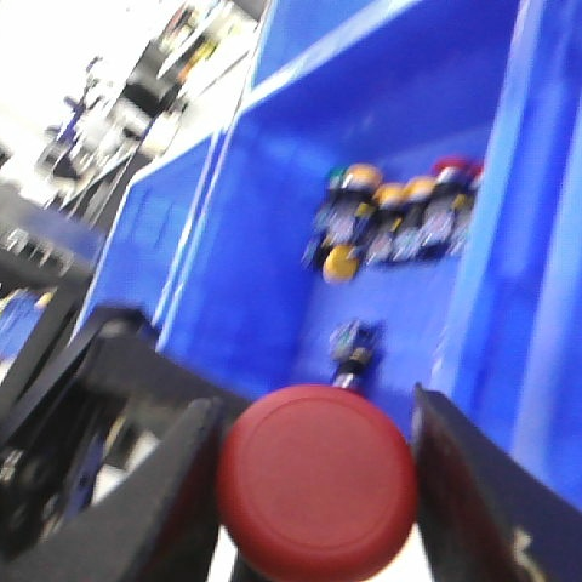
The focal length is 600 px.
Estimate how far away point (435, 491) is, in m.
0.099
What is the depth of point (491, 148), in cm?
30.5
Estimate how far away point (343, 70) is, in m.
0.539
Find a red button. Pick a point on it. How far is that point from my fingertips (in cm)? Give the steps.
Where the fingertips would meet: at (321, 441), depth ≈ 11.7 cm
Red button: at (319, 497), depth ≈ 10.2 cm
Forward = object depth - fingertip depth = 10.2 - 11.7 = -1.5 cm
Right of the fingertips ≈ -0.1 cm
Down from the fingertips ≈ 0.6 cm
Straight-line distance = sqrt(forward^2 + right^2 + down^2) = sqrt((-1.5)^2 + (-0.1)^2 + 0.6^2) = 1.6 cm
